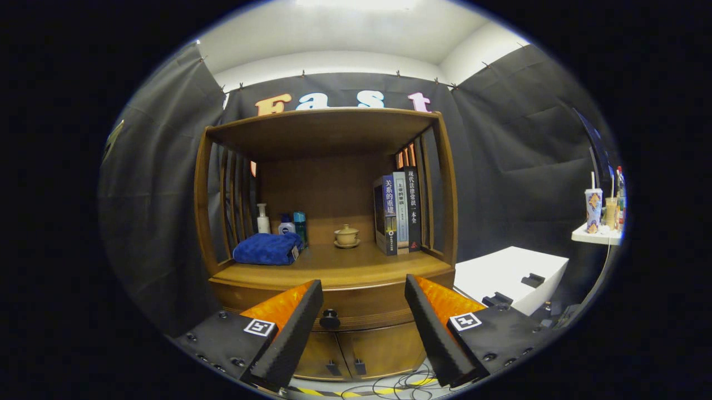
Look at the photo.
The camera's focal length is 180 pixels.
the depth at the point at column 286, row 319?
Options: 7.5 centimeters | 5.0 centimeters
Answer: 7.5 centimeters
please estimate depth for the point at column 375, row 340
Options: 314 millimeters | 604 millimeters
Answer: 314 millimeters
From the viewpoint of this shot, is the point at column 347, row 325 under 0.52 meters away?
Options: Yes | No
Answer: Yes
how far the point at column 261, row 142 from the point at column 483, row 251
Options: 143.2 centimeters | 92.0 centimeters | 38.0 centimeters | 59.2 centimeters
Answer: 143.2 centimeters
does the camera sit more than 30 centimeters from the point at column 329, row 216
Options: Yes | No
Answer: Yes
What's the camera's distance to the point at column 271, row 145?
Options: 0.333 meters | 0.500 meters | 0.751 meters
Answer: 0.500 meters
